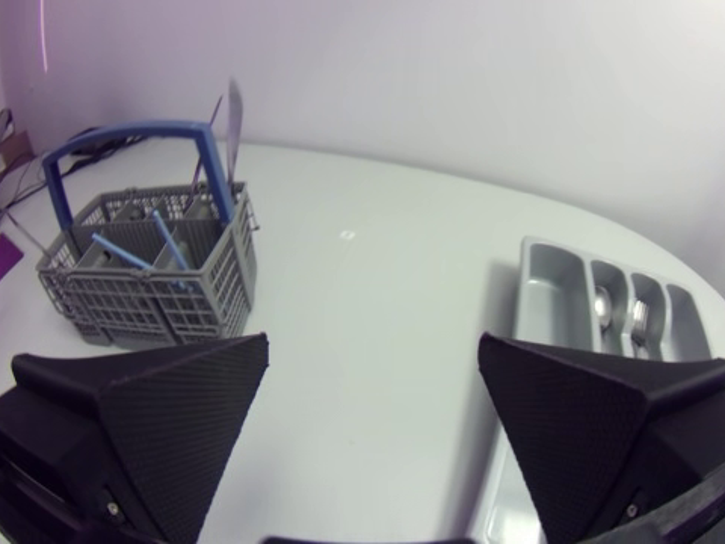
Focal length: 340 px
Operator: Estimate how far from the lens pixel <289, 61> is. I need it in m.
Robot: About 0.606 m.
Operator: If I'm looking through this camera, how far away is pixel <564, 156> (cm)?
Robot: About 54.7 cm.
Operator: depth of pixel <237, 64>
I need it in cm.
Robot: About 64.0 cm.
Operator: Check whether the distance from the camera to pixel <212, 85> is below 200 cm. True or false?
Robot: True.
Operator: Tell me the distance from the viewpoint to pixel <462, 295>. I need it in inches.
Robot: About 15.6 in.
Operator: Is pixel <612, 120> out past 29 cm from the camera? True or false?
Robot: True.
